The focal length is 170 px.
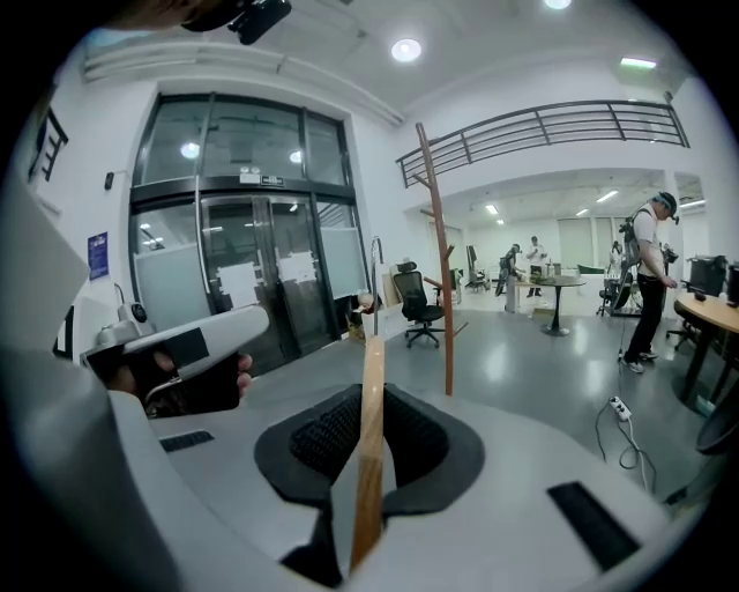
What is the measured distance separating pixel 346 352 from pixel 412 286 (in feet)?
4.93

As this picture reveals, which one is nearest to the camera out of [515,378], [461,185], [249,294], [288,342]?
[515,378]

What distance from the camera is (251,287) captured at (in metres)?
2.20

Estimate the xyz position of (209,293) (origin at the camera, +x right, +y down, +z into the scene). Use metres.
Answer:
(-2.114, -0.055, 1.796)

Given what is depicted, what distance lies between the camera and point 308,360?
262.7 cm

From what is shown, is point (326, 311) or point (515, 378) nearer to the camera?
point (515, 378)

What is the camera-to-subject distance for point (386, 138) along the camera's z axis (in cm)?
365.4

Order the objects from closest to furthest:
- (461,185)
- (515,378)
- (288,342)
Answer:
(515,378) → (288,342) → (461,185)

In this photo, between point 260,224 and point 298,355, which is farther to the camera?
point 298,355

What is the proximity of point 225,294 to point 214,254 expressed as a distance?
1.819 ft

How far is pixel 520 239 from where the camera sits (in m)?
5.25

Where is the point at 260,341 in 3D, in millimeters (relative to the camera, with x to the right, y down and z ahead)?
(-1652, 657, 2296)

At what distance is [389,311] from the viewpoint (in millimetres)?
2989

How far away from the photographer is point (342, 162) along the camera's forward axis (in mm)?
3309

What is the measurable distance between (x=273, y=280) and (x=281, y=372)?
1.39 meters

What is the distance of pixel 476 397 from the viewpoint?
142.6 cm

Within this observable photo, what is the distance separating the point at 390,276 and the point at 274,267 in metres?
2.29

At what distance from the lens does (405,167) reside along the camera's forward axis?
3.88 m

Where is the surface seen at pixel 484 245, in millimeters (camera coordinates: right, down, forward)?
(4604, -2116, 6317)

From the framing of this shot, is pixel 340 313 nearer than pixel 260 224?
No

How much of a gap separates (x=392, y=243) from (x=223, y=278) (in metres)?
3.24

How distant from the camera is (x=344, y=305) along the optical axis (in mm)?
3333

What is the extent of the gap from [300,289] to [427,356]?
7.185 feet
